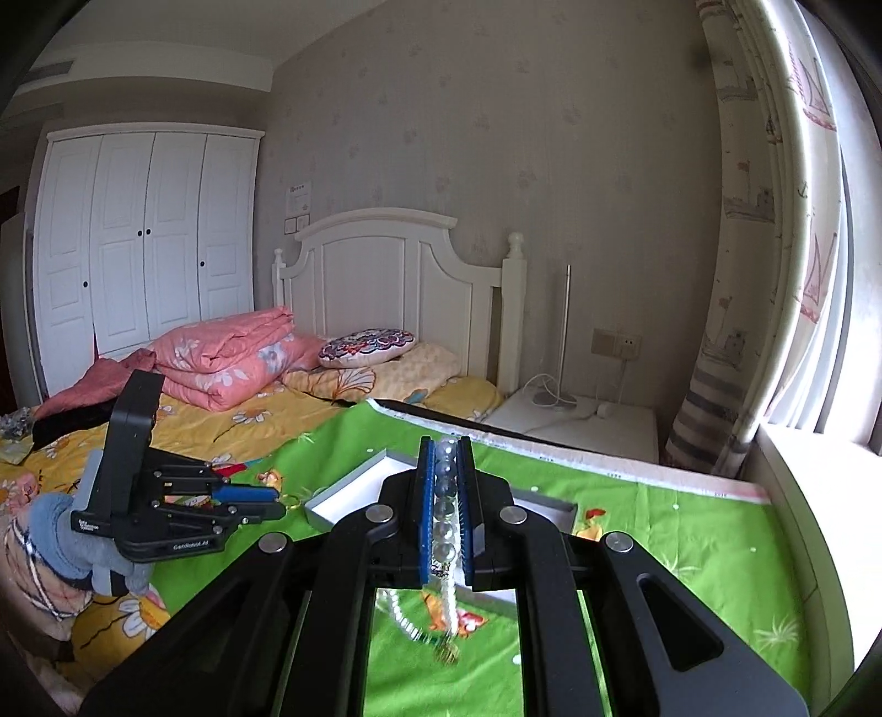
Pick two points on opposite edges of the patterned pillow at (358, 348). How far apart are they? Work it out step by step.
Actual span: about 37.1 cm
Opposite edges: (318, 357), (414, 338)
Span in the image = sqrt((414 - 318)^2 + (357 - 338)^2) = 98 px
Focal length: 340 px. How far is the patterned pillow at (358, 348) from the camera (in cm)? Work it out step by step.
Distance from the camera = focal length * actual span / span in the image = 340 * 37.1 / 98 = 128.7 cm
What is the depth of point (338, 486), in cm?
41.2
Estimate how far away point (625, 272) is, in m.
0.993
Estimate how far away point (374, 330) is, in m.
1.375
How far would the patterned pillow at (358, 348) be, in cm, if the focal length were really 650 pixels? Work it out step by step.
Distance from the camera = focal length * actual span / span in the image = 650 * 37.1 / 98 = 246.1 cm
